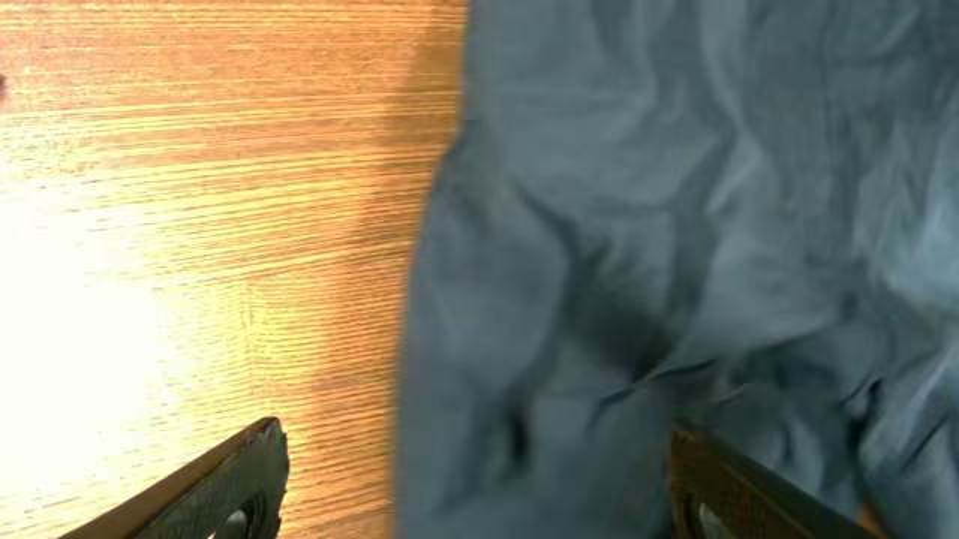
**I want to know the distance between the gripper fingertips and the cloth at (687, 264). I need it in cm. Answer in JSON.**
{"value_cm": 19.1}

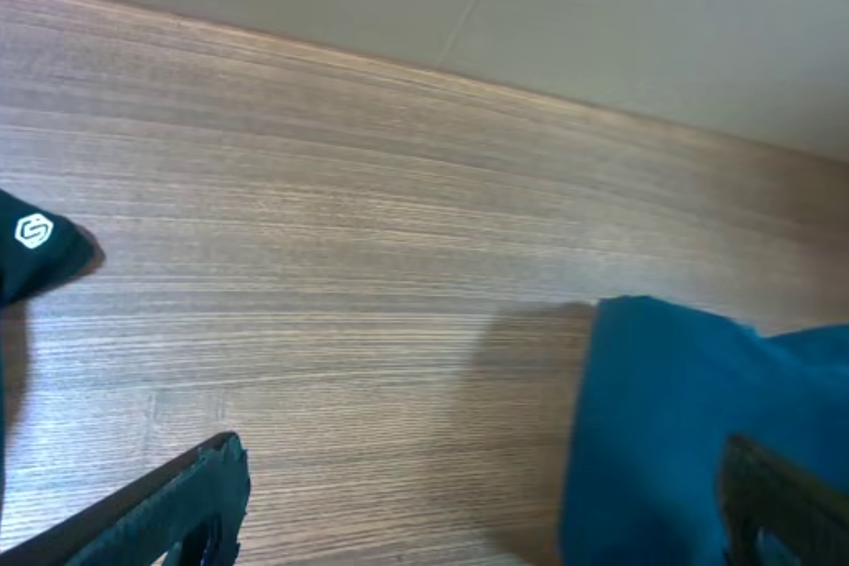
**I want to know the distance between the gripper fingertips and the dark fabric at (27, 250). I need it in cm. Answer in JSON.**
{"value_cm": 33.0}

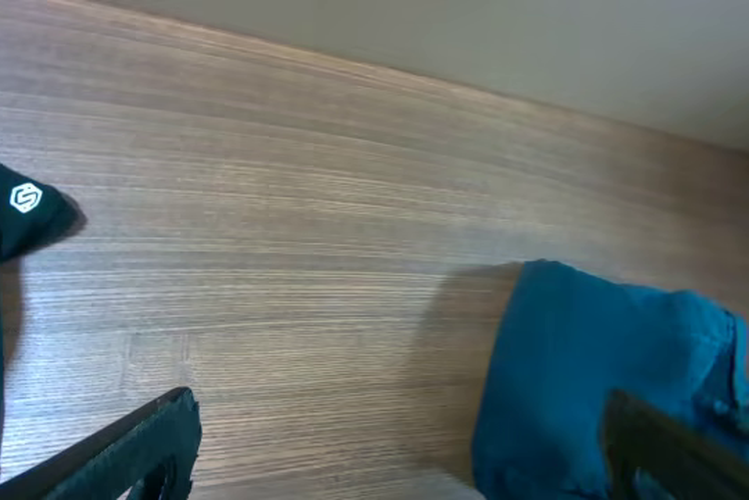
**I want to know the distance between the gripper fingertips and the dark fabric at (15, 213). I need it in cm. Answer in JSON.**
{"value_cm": 32.7}

